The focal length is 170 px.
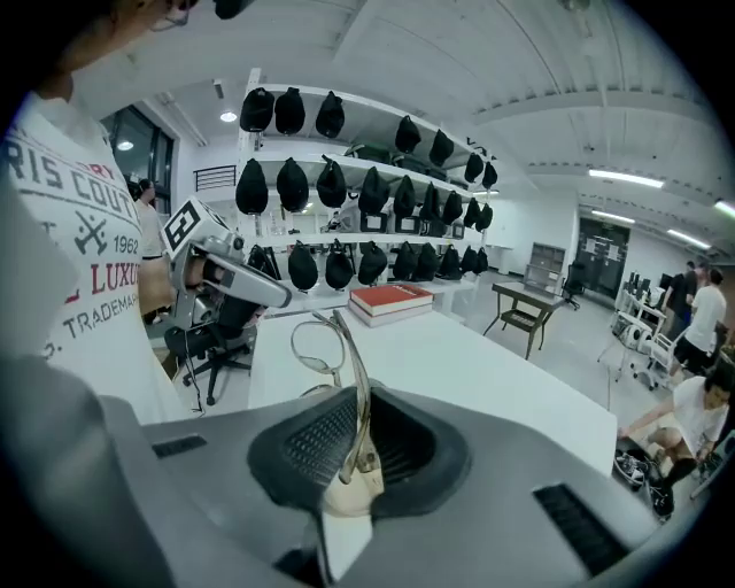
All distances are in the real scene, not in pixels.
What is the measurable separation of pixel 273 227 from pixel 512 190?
5.395 meters

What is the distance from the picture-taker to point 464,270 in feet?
4.718

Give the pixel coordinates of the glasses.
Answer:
(363, 400)

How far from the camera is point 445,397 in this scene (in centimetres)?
28.0

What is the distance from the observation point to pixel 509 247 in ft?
12.197

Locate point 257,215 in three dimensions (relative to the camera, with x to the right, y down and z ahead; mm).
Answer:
(-527, -409, 700)

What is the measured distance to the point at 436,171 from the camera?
4.016 ft

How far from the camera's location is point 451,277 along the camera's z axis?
64.20 inches

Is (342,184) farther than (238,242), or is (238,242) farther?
(342,184)

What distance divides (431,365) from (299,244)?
2.526 ft

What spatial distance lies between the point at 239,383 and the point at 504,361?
173.6cm

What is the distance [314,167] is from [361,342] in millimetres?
912

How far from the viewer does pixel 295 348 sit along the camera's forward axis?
0.400 metres

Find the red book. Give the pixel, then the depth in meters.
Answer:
(392, 299), 0.534 meters

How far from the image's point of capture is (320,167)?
0.768m

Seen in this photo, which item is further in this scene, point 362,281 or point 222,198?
point 222,198

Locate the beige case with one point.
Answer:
(350, 495)

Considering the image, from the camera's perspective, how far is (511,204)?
132.00 inches

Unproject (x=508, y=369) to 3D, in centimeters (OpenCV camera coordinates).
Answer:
(33.1, 16.2, 32.8)

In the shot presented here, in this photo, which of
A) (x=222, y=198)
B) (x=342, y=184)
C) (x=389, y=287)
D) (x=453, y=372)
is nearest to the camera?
(x=453, y=372)
